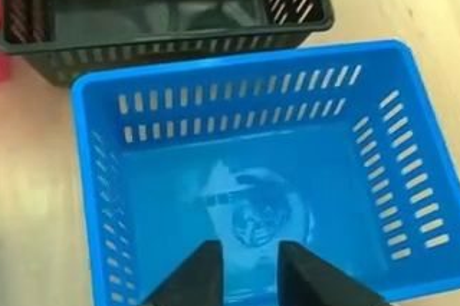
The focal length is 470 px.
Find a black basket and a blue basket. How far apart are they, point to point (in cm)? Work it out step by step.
Black basket: at (117, 2), depth ≈ 27.0 cm
Blue basket: at (258, 150), depth ≈ 25.0 cm
Gap in the image plane ≈ 11.9 cm
Depth gap = 27.0 - 25.0 = 2.0 cm
Total distance = sqrt(gap in the image plane^2 + depth gap^2) = sqrt(11.9^2 + 2.0^2) = 12.1 cm
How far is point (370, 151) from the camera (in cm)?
24.4
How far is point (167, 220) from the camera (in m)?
0.23
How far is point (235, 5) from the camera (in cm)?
27.7
